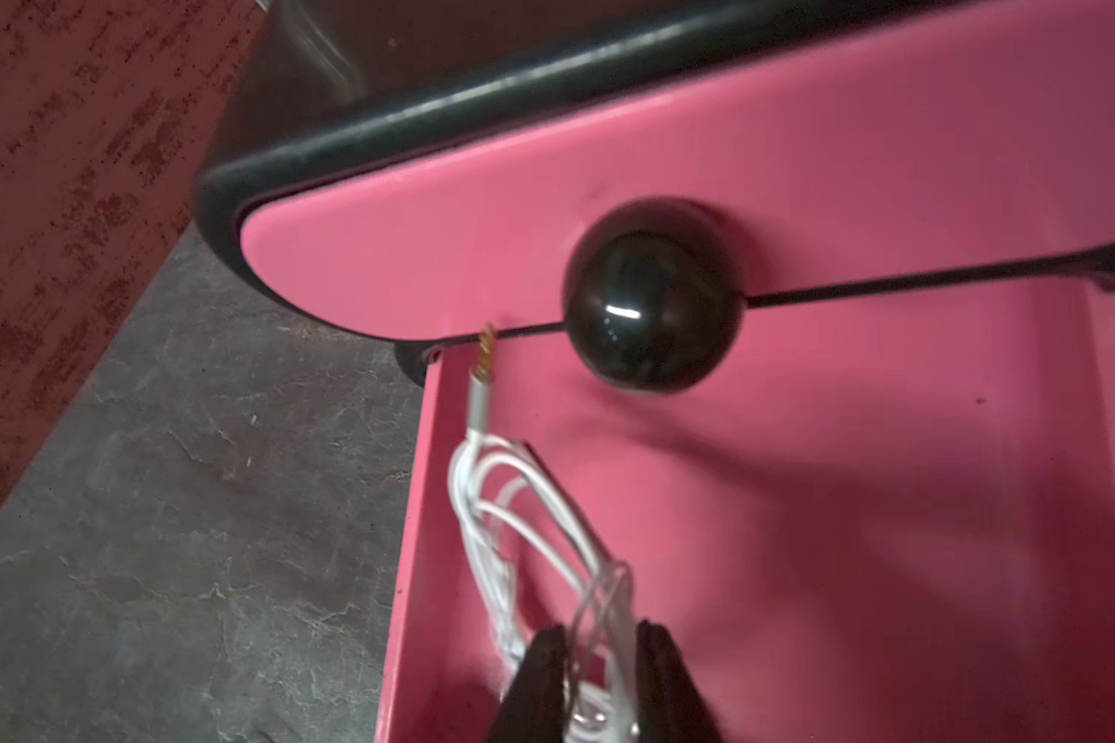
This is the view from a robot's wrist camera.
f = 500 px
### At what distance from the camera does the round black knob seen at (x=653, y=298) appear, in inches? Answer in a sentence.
The z-distance from the camera to the round black knob seen at (x=653, y=298) is 2.9 in.

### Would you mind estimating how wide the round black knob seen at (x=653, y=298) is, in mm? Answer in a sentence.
The width across the round black knob seen at (x=653, y=298) works out to 28 mm.

